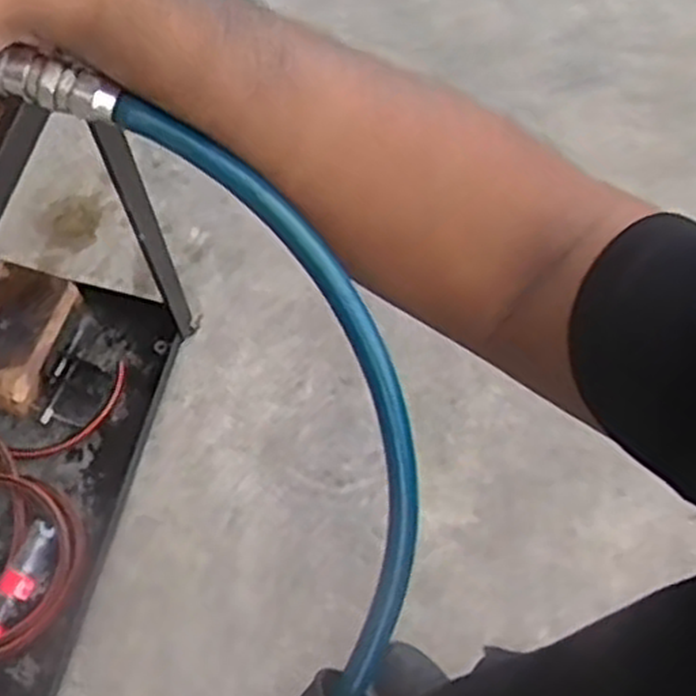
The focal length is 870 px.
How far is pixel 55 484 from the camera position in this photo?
1441 millimetres

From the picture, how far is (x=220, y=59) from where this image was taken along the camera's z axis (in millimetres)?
329

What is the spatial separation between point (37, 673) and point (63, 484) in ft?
1.007

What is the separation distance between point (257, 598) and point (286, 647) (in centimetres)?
9.5

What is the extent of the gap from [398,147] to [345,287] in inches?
2.33

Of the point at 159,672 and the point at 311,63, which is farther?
the point at 159,672

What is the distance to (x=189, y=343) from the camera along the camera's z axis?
5.326 ft

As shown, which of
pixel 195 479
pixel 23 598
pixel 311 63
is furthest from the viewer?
pixel 195 479

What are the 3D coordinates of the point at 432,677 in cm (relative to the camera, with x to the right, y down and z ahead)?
(14.1, 55.0, 146.4)

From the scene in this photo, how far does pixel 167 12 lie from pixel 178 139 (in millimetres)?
52

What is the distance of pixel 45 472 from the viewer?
56.62 inches

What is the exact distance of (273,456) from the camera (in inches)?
63.42

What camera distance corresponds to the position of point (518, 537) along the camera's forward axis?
5.276ft

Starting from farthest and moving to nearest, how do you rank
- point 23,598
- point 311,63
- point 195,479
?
point 195,479
point 23,598
point 311,63

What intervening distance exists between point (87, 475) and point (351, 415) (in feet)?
1.603

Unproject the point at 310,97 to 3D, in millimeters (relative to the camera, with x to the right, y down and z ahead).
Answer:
(-15, -98, 338)

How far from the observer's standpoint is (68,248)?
1.706 m

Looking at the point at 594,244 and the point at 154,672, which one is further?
the point at 154,672

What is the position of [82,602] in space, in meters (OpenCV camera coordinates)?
(-0.446, 0.427, 1.434)

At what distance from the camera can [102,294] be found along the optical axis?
156.6 centimetres

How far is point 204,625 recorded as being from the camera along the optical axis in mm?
1483

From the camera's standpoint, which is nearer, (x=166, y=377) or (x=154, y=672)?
(x=154, y=672)

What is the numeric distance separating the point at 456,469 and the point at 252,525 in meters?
0.398
